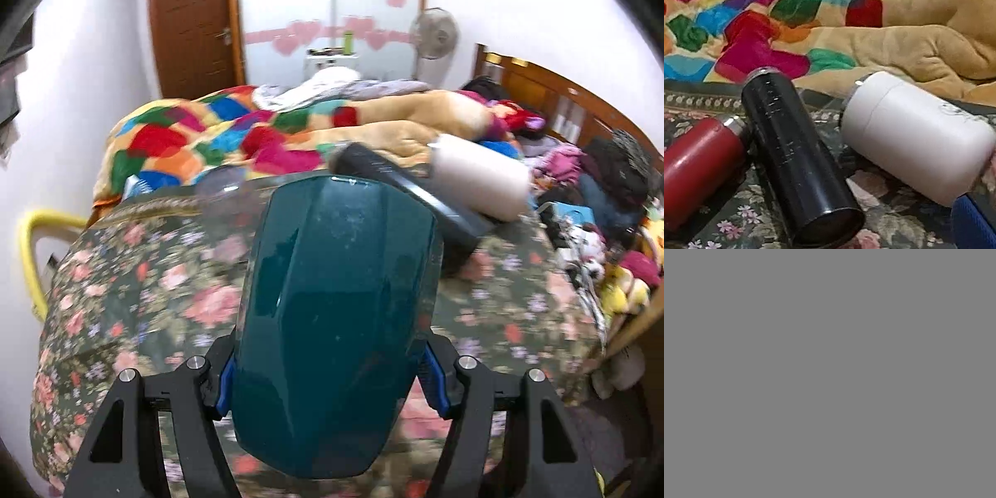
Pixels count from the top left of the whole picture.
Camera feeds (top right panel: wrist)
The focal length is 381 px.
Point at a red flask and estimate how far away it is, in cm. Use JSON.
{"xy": [684, 172], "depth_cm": 31.4}
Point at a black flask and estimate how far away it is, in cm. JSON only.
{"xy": [797, 166], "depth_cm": 30.2}
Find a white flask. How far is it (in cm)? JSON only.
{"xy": [917, 145], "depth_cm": 30.0}
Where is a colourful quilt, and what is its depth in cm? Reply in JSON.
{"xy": [801, 16], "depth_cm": 81.8}
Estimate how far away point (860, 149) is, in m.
0.348
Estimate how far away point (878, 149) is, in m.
0.328
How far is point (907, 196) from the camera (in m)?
0.334
